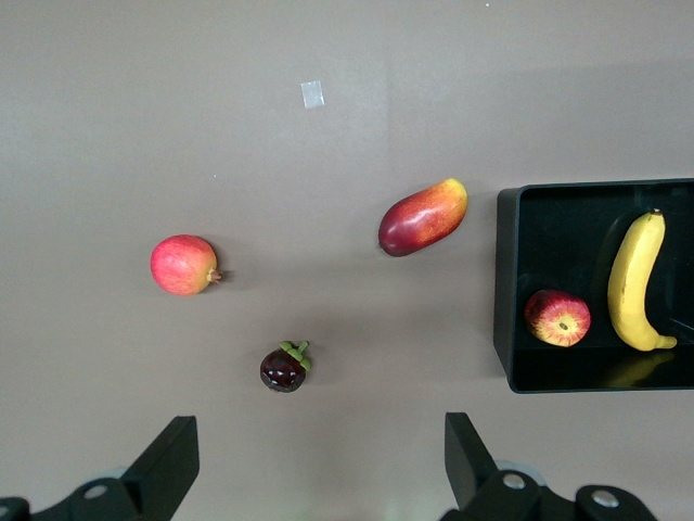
> Were the red fruit @ 184,261 swapped with the apple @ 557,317, would the red fruit @ 184,261 move toward the right side of the frame?
yes
> To correct an aim that landed on the red fruit @ 184,261 when the apple was the target, which way in the image should it move, right or left?
right
